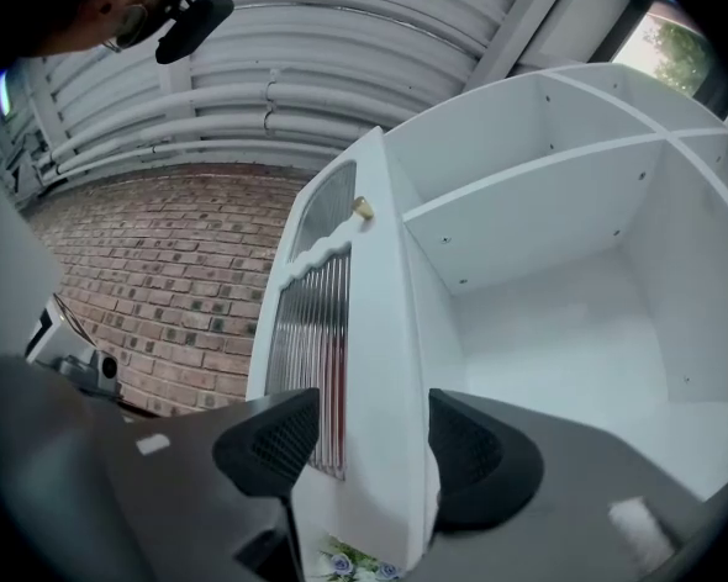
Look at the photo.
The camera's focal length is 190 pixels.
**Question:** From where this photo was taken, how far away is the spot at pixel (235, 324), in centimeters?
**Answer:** 52.5 centimeters

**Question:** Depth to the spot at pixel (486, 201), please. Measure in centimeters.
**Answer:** 17.0 centimeters

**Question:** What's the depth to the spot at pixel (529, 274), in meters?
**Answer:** 0.286 meters

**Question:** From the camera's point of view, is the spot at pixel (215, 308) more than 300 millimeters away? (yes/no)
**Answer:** yes

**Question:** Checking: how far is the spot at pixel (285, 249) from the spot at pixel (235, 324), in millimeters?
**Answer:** 349 millimeters

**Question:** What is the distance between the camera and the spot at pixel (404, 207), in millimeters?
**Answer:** 233 millimeters

